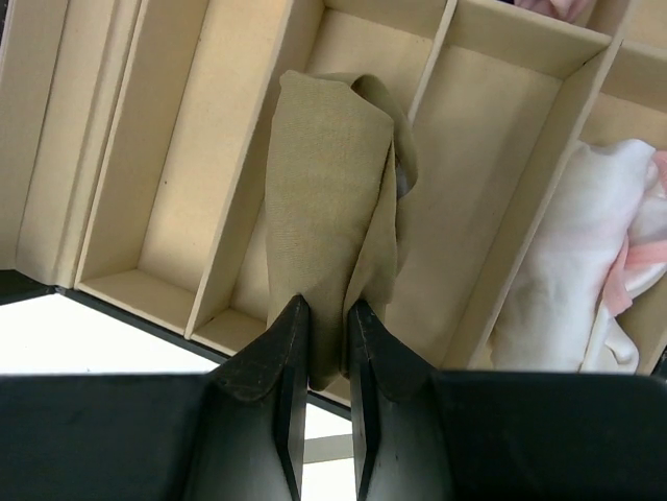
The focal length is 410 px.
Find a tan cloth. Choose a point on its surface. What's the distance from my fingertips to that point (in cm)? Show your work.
Where the fingertips would meet: at (323, 301), depth ~ 14.9 cm
Tan cloth: at (341, 133), depth ~ 13.2 cm
Ahead = object depth - fingertip depth = 13.2 - 14.9 = -1.7 cm
Right of the fingertips ~ 0.6 cm
Down from the fingertips ~ -5.6 cm
Distance = sqrt(ahead**2 + right**2 + down**2) = sqrt((-1.7)**2 + 0.6**2 + (-5.6)**2) = 5.9 cm
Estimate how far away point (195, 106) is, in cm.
20.9
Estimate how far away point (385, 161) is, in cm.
13.6
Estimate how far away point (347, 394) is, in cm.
17.4
